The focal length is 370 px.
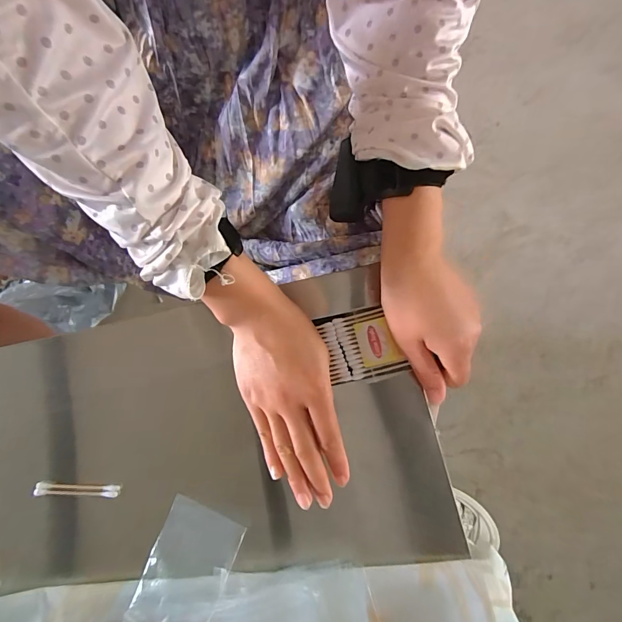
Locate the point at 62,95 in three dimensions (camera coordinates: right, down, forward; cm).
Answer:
(-13.6, -11.8, 19.2)

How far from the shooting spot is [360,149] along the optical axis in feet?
0.946

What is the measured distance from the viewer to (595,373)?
84.3 cm

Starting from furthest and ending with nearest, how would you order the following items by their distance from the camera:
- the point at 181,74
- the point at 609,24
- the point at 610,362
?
the point at 609,24 → the point at 610,362 → the point at 181,74

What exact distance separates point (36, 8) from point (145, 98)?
2.58 inches

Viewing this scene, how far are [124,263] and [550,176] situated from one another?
3.189 feet

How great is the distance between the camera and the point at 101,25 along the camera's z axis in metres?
0.199

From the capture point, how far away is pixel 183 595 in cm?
28.7

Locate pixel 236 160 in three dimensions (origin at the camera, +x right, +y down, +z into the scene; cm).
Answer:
(-7.7, -15.2, 36.7)

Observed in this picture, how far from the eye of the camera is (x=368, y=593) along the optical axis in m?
0.293

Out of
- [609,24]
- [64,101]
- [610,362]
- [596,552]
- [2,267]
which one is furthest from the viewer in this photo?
[609,24]

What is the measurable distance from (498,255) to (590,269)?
0.633 feet

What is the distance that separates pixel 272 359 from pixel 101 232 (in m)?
0.262

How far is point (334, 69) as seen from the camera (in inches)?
12.69

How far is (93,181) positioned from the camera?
21.6 cm

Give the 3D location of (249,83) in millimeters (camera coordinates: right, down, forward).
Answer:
(-55, -204, 322)

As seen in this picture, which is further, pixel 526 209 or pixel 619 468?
pixel 526 209

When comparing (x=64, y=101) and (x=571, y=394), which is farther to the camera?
(x=571, y=394)

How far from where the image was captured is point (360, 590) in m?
0.292

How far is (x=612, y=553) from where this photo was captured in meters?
0.766

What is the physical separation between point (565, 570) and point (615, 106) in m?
1.078

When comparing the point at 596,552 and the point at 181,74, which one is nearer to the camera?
the point at 181,74

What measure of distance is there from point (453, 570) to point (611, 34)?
1377mm
